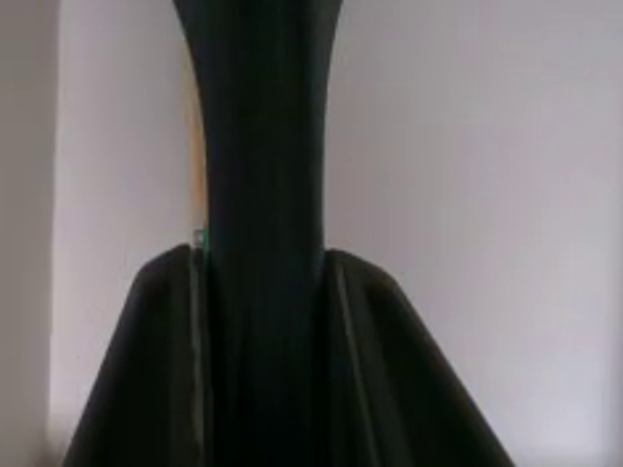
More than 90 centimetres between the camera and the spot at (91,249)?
no
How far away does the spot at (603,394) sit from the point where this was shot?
Estimated at 18.2 inches.
